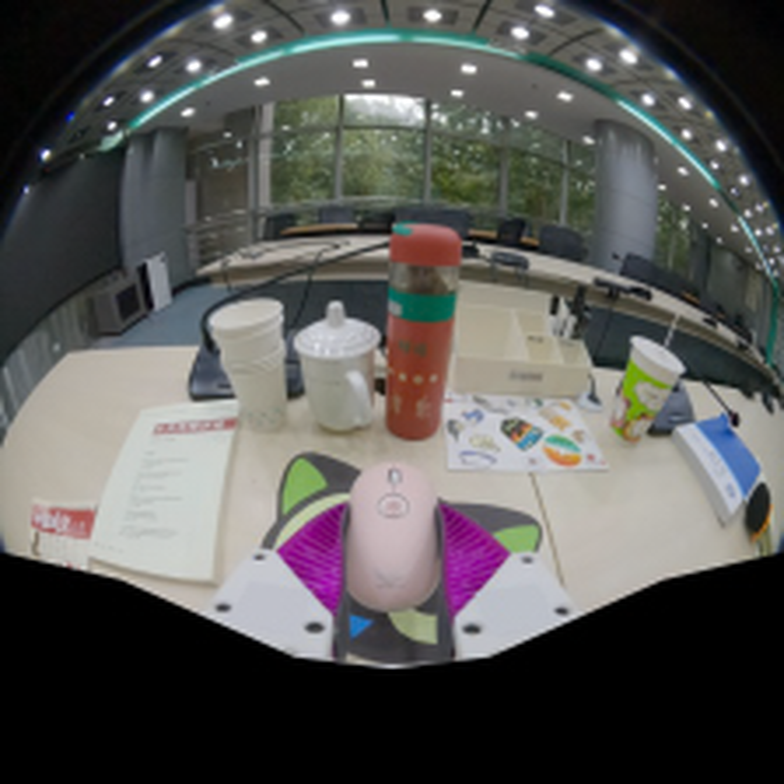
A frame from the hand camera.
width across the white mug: 69 millimeters
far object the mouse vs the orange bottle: the orange bottle
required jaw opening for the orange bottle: 59 millimeters
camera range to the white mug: 285 millimeters
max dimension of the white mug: 134 millimeters
